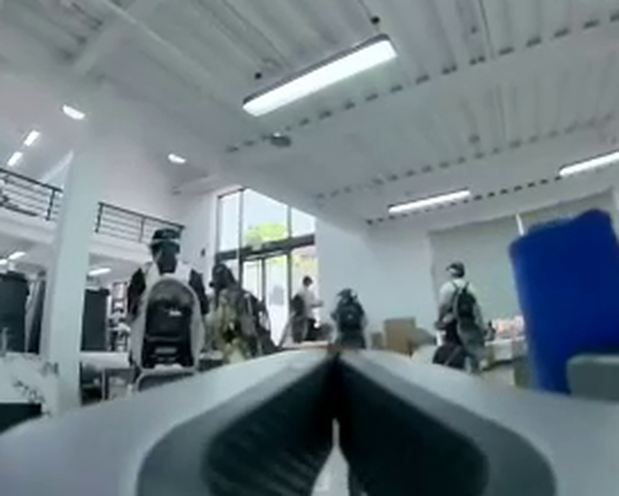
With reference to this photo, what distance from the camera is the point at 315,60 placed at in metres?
2.350

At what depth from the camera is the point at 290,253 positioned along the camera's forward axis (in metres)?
4.874

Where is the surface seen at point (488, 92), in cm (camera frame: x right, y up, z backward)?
(169.4, 142.8, -276.4)

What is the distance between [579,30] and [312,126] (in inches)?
98.87

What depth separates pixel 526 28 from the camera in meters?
1.978

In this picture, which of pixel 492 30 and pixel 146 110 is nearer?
pixel 492 30

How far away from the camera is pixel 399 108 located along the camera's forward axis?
2.751 metres

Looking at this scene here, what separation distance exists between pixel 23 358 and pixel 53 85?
6.072 ft

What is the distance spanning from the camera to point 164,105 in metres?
2.785

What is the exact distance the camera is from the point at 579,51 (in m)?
1.997

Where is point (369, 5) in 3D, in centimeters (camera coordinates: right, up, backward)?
(38.5, 155.7, -184.6)

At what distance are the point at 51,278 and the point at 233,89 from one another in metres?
1.980

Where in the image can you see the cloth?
(583,296)

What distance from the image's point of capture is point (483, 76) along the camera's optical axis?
239.0 cm

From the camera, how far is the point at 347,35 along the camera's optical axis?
82.63 inches

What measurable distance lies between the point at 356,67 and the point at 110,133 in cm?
195.4

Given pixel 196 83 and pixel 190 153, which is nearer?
pixel 196 83

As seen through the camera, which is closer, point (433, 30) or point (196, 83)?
point (433, 30)
